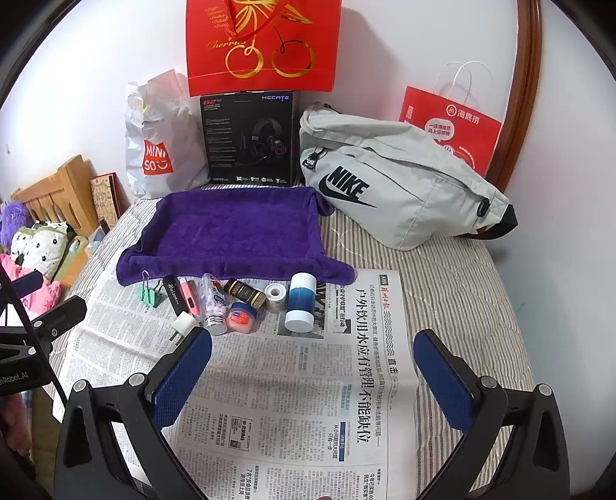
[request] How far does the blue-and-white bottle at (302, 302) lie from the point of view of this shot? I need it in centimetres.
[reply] 29.4 centimetres
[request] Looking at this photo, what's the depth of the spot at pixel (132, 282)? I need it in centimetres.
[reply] 32.5 centimetres
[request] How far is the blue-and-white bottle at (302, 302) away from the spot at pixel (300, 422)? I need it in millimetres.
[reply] 148 millimetres
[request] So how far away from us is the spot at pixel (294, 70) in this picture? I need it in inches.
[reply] 13.1 inches
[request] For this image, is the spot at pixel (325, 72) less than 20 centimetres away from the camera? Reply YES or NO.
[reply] NO
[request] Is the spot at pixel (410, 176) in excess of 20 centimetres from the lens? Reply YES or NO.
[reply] YES
